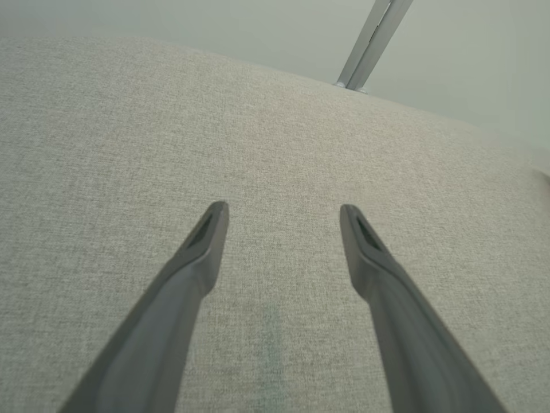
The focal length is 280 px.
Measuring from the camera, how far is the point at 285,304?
15.5cm

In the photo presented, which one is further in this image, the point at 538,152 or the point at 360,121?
the point at 538,152

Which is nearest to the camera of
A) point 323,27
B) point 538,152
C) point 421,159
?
point 421,159

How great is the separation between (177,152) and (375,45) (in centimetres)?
58.0

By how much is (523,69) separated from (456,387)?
0.91 metres

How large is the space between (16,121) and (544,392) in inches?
15.21

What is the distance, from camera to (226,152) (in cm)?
20.8

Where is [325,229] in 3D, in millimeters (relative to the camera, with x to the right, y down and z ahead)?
(35, 16, 191)

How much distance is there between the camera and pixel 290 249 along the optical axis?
0.572ft

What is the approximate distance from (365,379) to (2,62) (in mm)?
337

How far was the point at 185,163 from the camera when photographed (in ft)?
0.63

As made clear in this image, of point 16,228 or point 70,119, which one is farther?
point 70,119

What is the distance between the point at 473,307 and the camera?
19.0cm

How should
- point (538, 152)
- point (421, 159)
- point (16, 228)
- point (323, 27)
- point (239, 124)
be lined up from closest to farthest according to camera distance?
point (16, 228)
point (239, 124)
point (421, 159)
point (538, 152)
point (323, 27)

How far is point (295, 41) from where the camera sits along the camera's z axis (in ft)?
1.87

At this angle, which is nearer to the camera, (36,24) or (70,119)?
(70,119)

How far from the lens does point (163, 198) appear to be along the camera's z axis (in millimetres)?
170

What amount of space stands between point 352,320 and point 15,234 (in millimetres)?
183

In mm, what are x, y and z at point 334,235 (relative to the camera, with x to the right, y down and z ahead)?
(41, 20, 191)

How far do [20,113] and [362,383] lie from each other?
267 mm

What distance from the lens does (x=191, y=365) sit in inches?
4.98

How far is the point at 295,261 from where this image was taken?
0.562ft

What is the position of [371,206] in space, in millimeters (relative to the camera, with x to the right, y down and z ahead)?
(75, 0, 218)
